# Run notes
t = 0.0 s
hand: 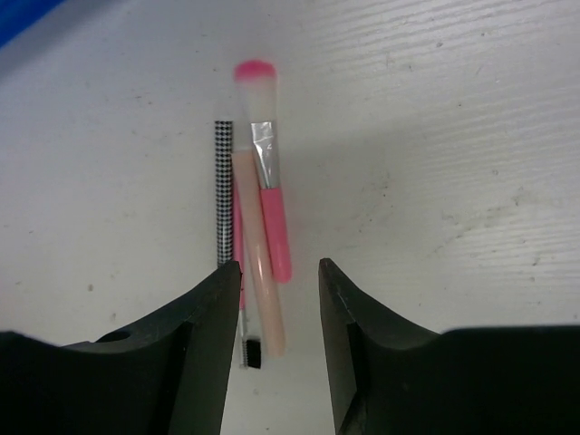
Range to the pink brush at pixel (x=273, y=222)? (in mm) Somewhere near 205 mm.
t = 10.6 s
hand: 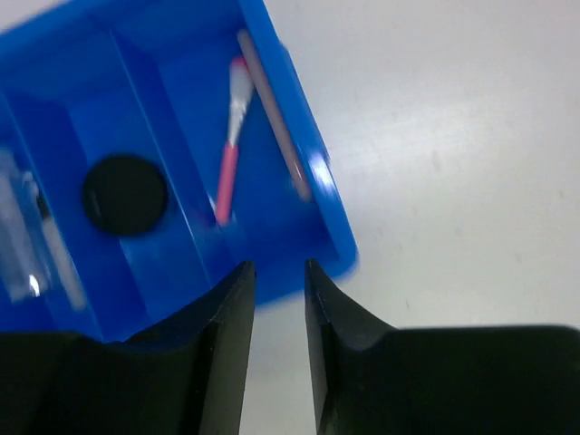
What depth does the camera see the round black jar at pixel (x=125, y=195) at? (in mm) Close to 252 mm.
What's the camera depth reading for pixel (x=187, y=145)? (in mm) That's 273 mm.
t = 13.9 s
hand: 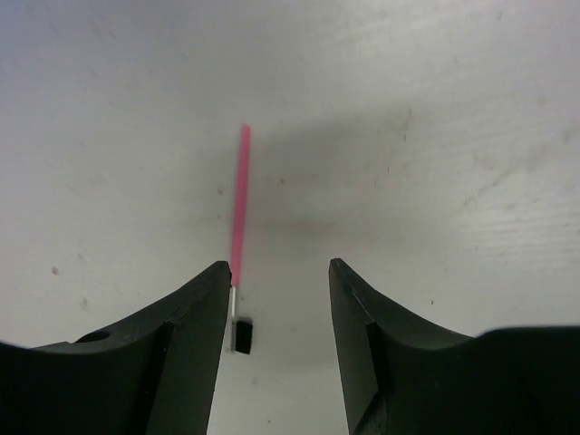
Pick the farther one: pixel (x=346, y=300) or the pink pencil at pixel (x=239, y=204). The pink pencil at pixel (x=239, y=204) sits farther back.
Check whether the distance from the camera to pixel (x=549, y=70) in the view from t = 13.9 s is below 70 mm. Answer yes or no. No
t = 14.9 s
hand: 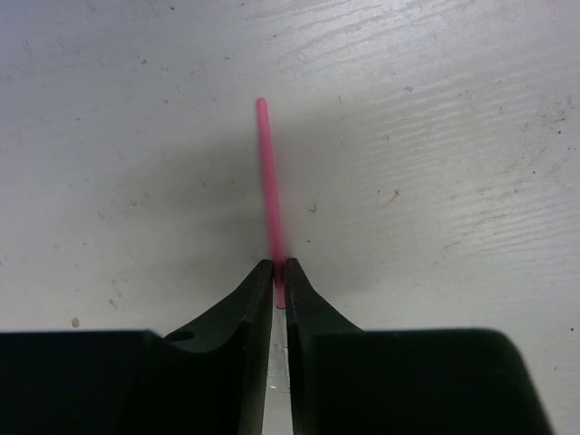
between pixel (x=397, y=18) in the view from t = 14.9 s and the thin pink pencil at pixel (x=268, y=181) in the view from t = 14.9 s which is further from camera That's the thin pink pencil at pixel (x=268, y=181) in the view from t = 14.9 s.
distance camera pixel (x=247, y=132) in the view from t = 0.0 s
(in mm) Pixel (x=247, y=132) in the view from t = 0.0 s sits about 196 mm away.
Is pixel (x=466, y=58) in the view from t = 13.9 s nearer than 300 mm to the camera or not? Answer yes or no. Yes
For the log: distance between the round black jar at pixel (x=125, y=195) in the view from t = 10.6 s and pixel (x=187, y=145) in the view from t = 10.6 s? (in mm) Best guess: 59 mm.
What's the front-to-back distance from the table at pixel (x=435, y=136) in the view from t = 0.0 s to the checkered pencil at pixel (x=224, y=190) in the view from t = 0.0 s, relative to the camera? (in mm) 33 mm farther.
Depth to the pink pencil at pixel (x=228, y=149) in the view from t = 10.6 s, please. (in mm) I'd estimate 263 mm.
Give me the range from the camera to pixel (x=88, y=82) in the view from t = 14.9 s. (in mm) 134 mm or so.
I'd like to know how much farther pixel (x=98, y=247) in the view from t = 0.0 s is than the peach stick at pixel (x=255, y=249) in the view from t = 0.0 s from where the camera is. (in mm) By about 34 mm.
